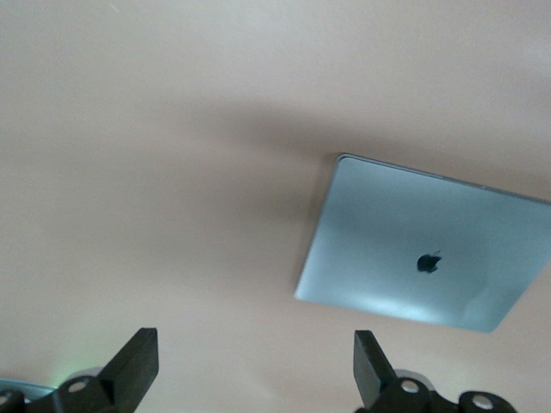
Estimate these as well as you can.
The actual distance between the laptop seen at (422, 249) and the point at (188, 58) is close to 13.9 inches.
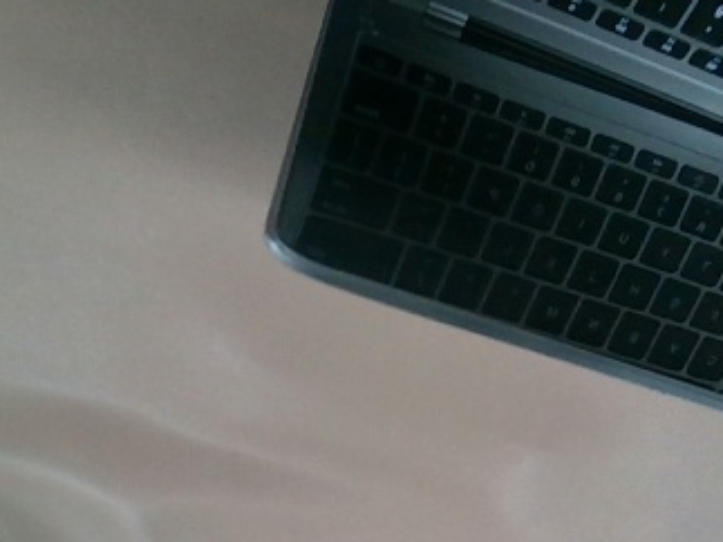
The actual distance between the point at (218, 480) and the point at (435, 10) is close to 12.8 inches.
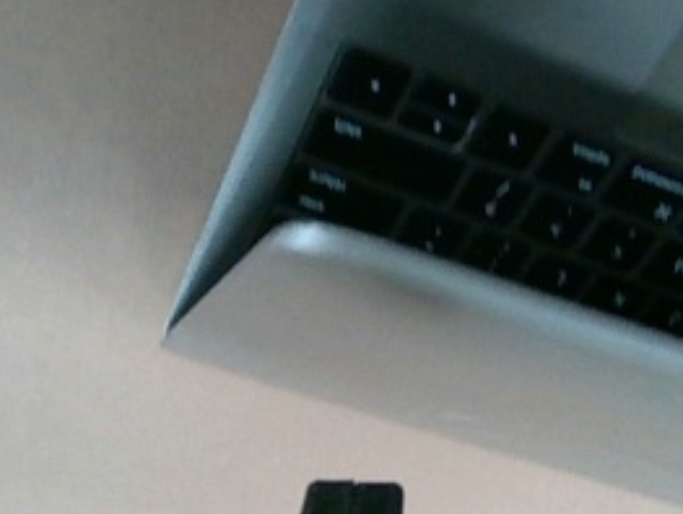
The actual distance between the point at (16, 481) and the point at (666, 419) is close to 8.6 inches.
